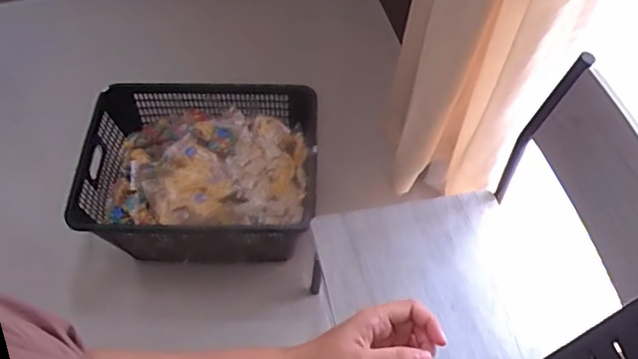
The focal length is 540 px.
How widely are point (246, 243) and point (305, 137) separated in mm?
327

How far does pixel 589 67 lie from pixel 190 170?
913mm

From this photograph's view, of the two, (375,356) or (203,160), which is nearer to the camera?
(375,356)

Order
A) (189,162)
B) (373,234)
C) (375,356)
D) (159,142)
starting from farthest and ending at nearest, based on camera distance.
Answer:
1. (159,142)
2. (189,162)
3. (373,234)
4. (375,356)

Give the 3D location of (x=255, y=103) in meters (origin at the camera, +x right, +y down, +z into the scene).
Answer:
(-0.177, -0.211, 1.485)

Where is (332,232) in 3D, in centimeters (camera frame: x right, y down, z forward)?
(2.7, 10.8, 108.5)

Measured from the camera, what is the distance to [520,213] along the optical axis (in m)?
1.421

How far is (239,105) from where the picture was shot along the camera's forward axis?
1497mm

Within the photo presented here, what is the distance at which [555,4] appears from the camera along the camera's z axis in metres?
0.791

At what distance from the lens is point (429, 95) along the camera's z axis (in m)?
1.271

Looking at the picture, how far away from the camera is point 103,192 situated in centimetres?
143.6

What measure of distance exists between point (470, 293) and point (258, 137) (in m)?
0.698

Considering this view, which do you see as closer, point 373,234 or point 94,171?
point 373,234

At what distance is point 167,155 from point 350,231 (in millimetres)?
587

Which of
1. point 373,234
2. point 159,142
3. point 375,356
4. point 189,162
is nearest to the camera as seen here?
point 375,356

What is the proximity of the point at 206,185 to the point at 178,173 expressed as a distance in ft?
0.249

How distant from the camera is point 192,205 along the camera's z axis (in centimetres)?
128.9

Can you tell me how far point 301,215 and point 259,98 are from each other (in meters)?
0.347

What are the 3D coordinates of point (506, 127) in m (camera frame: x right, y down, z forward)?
(0.361, -0.099, 1.032)

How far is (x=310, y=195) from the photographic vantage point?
141.4 centimetres

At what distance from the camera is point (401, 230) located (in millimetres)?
1061

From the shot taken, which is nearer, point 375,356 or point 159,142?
point 375,356

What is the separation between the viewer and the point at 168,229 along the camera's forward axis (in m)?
1.240
